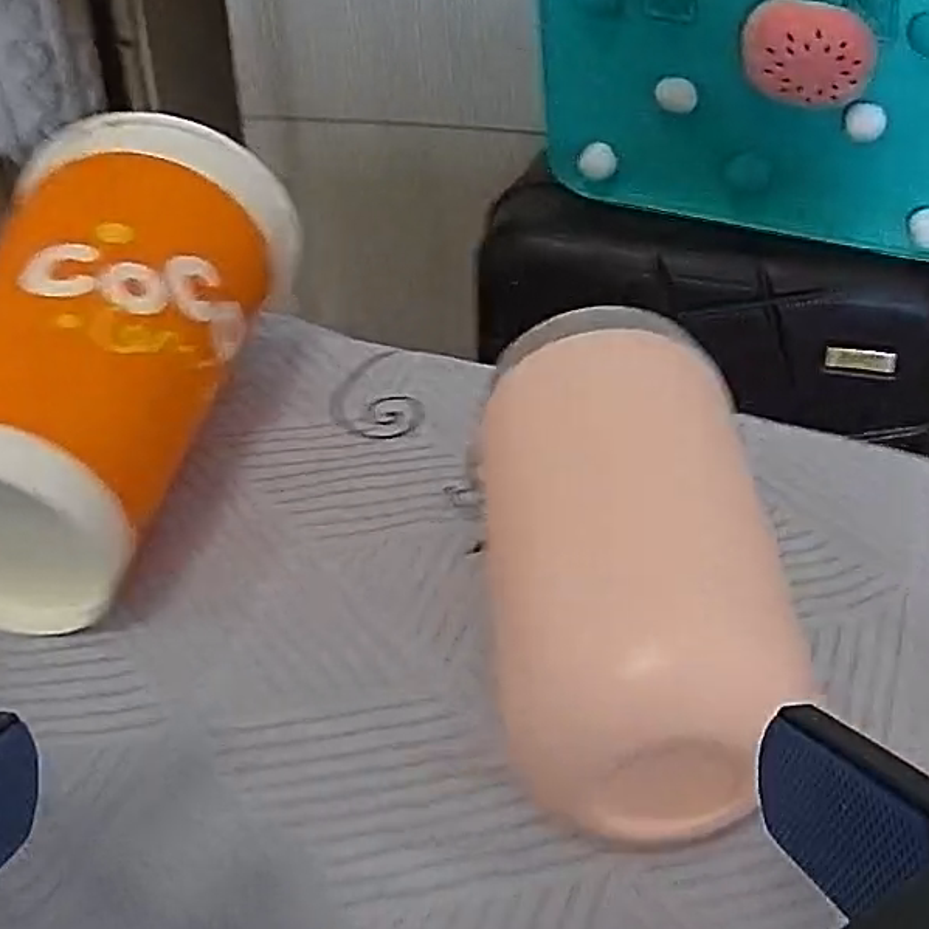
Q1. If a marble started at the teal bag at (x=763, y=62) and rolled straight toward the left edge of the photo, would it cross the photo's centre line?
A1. yes

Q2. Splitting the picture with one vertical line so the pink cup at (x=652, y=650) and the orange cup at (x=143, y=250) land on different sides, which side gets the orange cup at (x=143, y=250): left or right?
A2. left

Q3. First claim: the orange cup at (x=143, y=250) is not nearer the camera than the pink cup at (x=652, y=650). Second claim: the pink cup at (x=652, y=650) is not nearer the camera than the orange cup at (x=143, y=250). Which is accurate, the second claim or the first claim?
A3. the first claim

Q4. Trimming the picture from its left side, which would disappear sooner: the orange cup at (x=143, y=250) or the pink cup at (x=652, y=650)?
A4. the orange cup

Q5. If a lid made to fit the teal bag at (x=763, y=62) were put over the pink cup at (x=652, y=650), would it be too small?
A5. no

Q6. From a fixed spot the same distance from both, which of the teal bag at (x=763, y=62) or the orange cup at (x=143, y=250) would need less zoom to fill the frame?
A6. the teal bag

